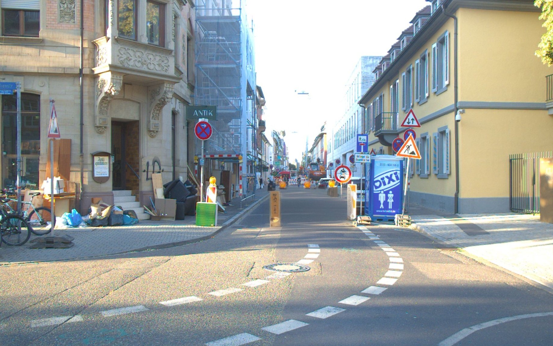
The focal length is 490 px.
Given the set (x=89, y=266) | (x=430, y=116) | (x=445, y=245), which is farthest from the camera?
(x=430, y=116)

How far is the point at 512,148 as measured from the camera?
19.0 m

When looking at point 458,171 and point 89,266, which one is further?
point 458,171

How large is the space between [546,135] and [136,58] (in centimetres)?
1564

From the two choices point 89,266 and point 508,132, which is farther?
point 508,132

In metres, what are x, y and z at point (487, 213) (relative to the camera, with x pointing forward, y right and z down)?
(18.40, 8.00, 1.46)

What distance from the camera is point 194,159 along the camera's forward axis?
23594 millimetres

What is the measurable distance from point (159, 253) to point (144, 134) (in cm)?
774

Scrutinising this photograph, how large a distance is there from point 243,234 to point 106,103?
20.1ft

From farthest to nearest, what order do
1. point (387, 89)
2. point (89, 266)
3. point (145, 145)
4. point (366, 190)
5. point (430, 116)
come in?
point (387, 89) → point (430, 116) → point (366, 190) → point (145, 145) → point (89, 266)

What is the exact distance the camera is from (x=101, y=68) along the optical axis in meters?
15.0

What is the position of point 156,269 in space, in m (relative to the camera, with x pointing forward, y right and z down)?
(8.13, -1.99, 1.53)

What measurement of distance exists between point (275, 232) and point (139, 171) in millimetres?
5930

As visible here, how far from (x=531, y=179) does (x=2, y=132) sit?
1891 centimetres

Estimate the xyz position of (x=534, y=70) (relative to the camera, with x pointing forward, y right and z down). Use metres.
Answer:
(19.10, 10.18, -3.86)

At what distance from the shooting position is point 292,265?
8335 mm

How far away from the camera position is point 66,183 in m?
15.2

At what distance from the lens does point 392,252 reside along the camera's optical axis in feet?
33.2

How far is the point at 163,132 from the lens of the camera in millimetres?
17523

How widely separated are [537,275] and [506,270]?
0.67m

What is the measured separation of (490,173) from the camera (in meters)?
18.8

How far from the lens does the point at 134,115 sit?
1685 cm

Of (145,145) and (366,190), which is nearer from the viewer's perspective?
(145,145)
